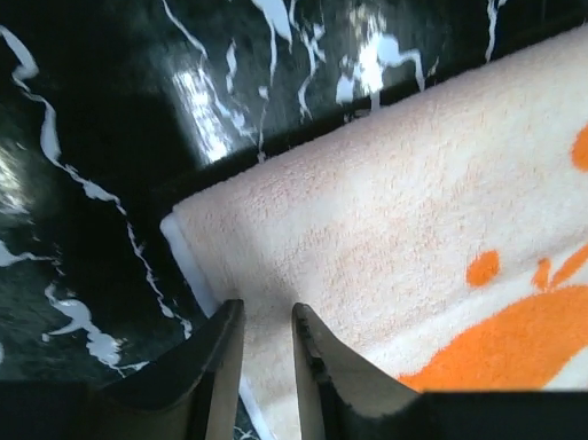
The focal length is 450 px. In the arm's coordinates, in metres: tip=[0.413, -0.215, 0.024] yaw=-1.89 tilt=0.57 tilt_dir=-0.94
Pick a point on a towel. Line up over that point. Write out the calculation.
Towel: at (454, 228)
Going straight down, the gripper lands at: (263, 311)
Gap right in the picture ≈ 0.072 m
Gap up in the picture ≈ 0.023 m
Picture right, in the arm's axes = (cos(yaw), sin(yaw)) = (cos(-1.89), sin(-1.89)) = (-0.314, -0.949)
Picture up, in the arm's axes = (-sin(yaw), cos(yaw)) = (0.949, -0.314)
Move = gap right × picture right + gap up × picture up = 0.072 × (-0.314, -0.949) + 0.023 × (0.949, -0.314) = (-0.001, -0.076) m
New position = tip + move = (0.413, -0.215) + (-0.001, -0.076) = (0.412, -0.291) m
Distance to move = √((-0.001)² + (-0.076)²) = 0.076 m
Lined up before the move (within 0.02 m)? 0.076 ≥ 0.02, so no
